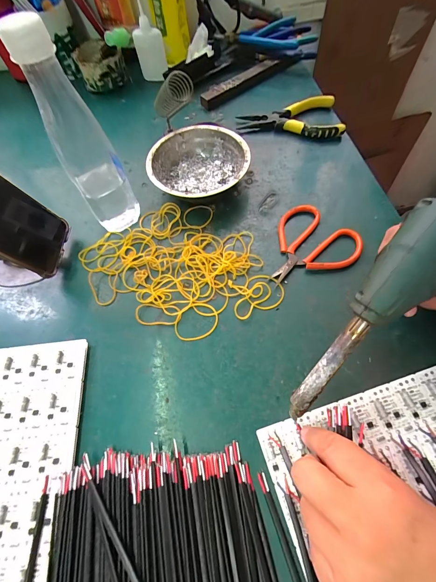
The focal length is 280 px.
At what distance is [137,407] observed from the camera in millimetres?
253

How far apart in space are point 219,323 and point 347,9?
55.5cm

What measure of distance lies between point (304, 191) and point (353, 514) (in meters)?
0.324

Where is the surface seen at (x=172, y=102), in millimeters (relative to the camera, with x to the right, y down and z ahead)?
(-55, -228, 334)

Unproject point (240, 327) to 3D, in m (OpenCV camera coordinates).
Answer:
(0.023, 0.037, 0.283)

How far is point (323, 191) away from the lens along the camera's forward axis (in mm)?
356

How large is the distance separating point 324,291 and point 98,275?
0.259 meters

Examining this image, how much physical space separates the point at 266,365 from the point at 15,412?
0.233 m

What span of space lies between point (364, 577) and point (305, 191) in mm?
350

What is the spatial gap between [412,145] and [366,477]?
0.931 m

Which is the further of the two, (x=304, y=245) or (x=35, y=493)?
(x=304, y=245)

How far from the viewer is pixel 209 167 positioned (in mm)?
365

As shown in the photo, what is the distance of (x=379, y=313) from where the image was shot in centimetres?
18.2

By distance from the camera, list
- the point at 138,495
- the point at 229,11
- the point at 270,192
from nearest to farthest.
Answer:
the point at 138,495
the point at 270,192
the point at 229,11

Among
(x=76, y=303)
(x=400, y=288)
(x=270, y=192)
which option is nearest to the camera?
(x=400, y=288)

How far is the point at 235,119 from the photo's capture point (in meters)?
0.412

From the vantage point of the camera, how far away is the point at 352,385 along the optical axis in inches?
9.84

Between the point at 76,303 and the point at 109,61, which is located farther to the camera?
the point at 109,61

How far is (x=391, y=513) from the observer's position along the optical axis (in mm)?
147

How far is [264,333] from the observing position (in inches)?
10.99

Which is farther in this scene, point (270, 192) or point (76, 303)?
point (270, 192)

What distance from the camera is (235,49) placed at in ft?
1.432

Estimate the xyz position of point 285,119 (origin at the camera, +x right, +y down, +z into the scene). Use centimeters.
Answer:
(9.6, -24.1, 38.7)
